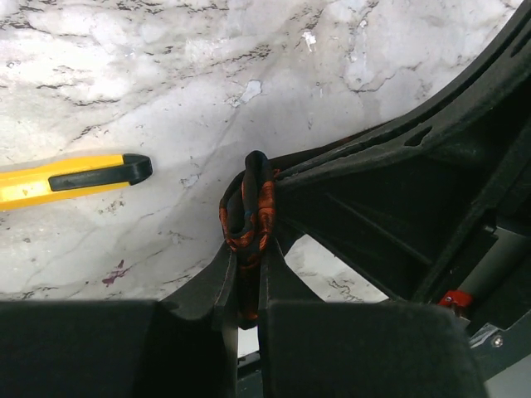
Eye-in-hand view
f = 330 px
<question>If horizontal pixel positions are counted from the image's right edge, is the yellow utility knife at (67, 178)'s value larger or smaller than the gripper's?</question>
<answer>larger</answer>
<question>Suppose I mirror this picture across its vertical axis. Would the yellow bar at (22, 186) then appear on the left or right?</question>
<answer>right</answer>
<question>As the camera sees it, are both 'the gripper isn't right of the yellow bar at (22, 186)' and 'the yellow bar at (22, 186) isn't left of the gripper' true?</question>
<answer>no</answer>
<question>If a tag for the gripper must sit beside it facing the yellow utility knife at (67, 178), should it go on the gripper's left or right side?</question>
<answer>left</answer>
